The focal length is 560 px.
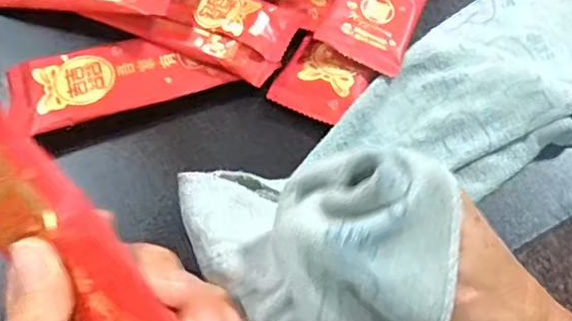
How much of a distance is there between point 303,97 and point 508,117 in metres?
0.110

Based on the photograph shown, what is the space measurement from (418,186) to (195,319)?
0.090m

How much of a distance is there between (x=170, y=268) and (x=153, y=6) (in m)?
0.158

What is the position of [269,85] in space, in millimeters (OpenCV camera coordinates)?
(-8, -40, 305)

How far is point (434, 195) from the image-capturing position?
8.07 inches

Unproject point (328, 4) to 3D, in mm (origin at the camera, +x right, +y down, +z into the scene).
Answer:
(25, -89, 320)

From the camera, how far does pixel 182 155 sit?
30.5cm

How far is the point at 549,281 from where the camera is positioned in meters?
0.956

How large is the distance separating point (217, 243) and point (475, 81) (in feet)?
0.529

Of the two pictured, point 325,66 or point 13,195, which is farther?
point 325,66

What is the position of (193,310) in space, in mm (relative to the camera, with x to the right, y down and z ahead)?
(-31, 51, 202)

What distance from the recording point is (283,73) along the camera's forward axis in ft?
1.004

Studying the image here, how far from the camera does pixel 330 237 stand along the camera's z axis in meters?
0.193

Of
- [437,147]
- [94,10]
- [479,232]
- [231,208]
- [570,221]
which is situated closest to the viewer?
[479,232]

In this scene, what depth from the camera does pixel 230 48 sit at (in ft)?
1.000

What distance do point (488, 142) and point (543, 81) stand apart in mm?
45

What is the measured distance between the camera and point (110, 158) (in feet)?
0.980

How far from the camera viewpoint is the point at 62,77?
31.3 cm

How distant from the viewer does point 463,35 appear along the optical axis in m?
0.313

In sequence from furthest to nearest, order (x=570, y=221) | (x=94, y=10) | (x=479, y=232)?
(x=570, y=221), (x=94, y=10), (x=479, y=232)

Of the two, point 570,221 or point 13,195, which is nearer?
point 13,195

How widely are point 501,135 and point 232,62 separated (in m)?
0.148

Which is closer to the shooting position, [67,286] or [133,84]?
[67,286]
